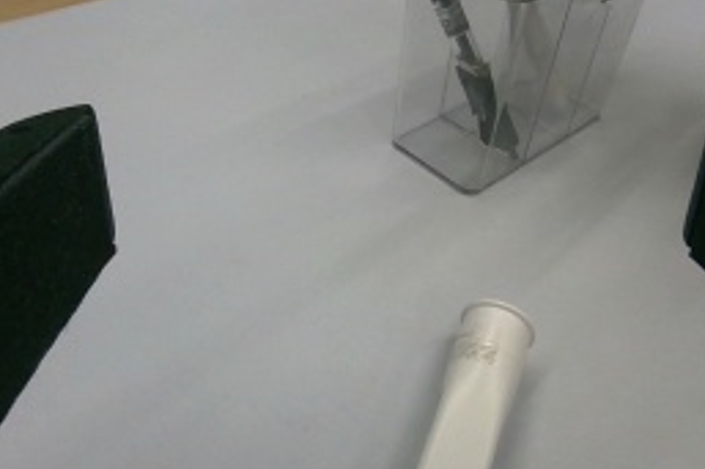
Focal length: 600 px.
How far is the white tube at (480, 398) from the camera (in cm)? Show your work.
True span: about 2.1 cm
Endpoints: (443, 387), (508, 406)
Span in the image = sqrt((508 - 443)^2 + (406 - 387)^2) = 68 px
Distance from the camera = focal length * true span / span in the image = 600 * 2.1 / 68 = 18.5 cm
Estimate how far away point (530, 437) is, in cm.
19.8
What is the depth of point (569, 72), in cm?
29.6
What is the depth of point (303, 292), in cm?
24.2
